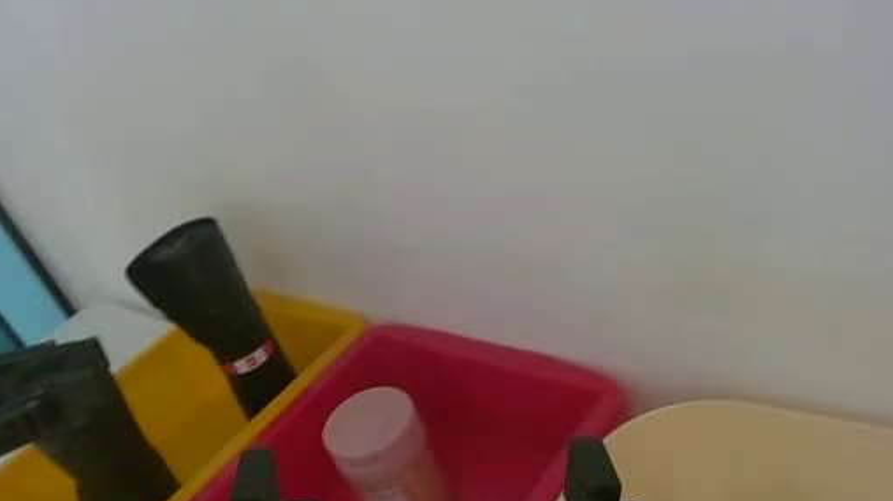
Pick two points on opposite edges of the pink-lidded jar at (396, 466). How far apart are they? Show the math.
Real size ≈ 4.4 cm
Endpoints: (353, 488), (430, 450)
Apparent size = √((430 - 353)² + (488 - 450)²) = 86 px
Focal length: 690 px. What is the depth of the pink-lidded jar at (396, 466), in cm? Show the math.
Depth = focal length × real size / apparent size = 690 × 4.4 / 86 = 35.3 cm
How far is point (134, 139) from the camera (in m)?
0.54
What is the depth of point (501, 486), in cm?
39.6
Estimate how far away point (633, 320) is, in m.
0.33
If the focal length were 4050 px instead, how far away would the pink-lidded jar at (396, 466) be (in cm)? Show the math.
Depth = focal length × real size / apparent size = 4050 × 4.4 / 86 = 207.2 cm
